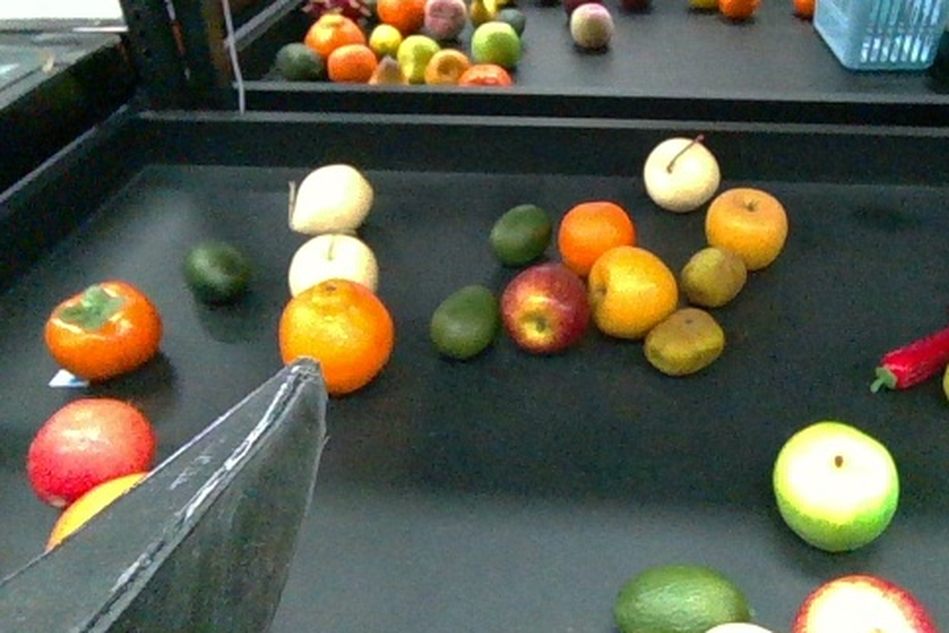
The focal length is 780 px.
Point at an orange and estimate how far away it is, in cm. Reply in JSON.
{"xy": [333, 323], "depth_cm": 64.4}
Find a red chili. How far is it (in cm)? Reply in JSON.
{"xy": [914, 362], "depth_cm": 68.0}
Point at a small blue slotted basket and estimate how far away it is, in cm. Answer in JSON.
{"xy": [883, 18], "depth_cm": 133.6}
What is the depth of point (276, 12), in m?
1.466
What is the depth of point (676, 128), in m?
1.000
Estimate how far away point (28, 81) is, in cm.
90.6
